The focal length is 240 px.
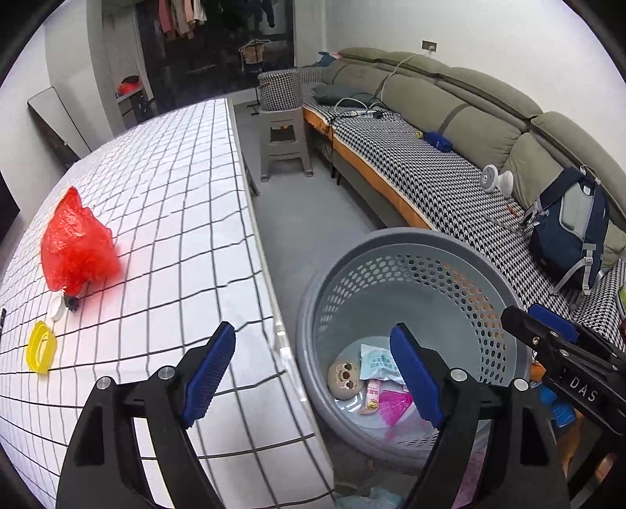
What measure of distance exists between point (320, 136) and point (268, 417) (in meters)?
1.572

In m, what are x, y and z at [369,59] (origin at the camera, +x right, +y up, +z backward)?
(0.530, 1.918, -1.625)

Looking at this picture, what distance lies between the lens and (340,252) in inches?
10.12

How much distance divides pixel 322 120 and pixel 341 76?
3.872ft

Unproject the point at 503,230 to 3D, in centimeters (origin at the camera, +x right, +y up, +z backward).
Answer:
(68.6, 11.3, -66.1)

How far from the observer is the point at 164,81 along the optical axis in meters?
2.180

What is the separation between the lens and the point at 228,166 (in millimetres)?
344

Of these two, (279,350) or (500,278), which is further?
(500,278)

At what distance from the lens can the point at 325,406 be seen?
16.1cm

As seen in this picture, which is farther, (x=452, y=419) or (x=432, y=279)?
(x=432, y=279)

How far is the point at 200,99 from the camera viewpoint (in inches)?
104.98

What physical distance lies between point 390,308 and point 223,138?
1.514 ft

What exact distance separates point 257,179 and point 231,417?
1.682 metres

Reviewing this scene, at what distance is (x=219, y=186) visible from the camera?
0.309 m

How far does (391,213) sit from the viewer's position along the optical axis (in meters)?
0.999

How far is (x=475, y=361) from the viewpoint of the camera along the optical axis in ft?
0.851

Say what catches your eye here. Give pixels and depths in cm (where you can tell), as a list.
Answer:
- bench [164,165]: 37.7 cm
- red bag [76,243]
- yellow ring [40,351]

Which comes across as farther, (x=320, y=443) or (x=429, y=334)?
(x=429, y=334)
